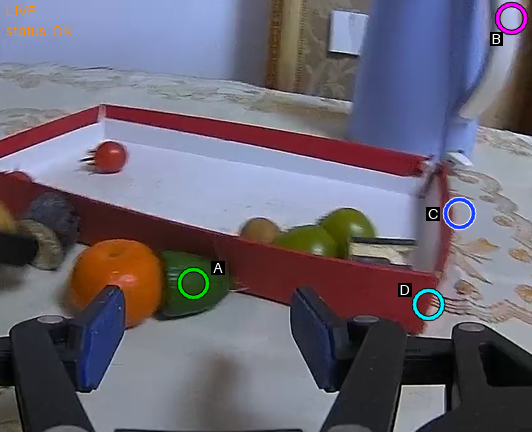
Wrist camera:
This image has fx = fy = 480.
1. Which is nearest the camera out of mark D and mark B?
mark D
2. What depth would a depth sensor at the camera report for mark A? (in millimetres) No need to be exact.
216 millimetres
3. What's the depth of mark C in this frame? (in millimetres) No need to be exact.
371 millimetres
